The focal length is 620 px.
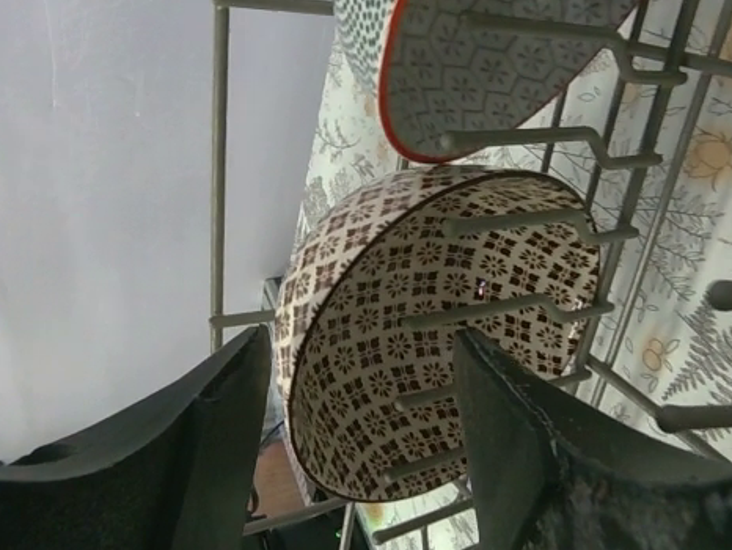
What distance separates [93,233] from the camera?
23.66 inches

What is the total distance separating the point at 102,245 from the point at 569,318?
20.63 inches

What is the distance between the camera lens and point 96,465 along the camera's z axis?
0.202ft

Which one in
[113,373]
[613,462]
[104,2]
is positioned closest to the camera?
[613,462]

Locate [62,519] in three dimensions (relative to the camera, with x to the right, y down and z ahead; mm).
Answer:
(-25, 20, 52)

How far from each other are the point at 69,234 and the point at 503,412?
1.916 ft

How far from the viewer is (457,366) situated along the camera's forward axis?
15.0cm

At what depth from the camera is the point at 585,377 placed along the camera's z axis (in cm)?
25.7

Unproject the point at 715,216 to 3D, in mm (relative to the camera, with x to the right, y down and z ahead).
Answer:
(125, -21, 217)

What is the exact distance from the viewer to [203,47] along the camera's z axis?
0.513 metres

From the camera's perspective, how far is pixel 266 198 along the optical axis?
64.9 centimetres

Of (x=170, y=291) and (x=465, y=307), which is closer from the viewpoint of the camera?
(x=465, y=307)

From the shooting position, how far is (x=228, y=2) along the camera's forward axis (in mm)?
171

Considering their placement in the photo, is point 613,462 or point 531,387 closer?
point 613,462

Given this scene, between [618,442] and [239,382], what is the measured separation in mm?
68

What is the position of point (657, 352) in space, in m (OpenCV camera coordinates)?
(0.116, 0.031, 0.246)

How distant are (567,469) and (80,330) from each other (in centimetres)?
69.8

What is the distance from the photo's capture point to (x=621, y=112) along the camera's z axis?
0.815 ft

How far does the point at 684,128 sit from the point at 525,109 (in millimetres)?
70

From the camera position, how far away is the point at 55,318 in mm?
655

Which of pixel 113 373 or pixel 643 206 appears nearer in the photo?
pixel 643 206

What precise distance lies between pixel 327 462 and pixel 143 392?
66.6 centimetres

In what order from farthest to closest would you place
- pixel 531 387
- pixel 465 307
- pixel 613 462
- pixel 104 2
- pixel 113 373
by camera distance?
pixel 113 373
pixel 104 2
pixel 465 307
pixel 531 387
pixel 613 462
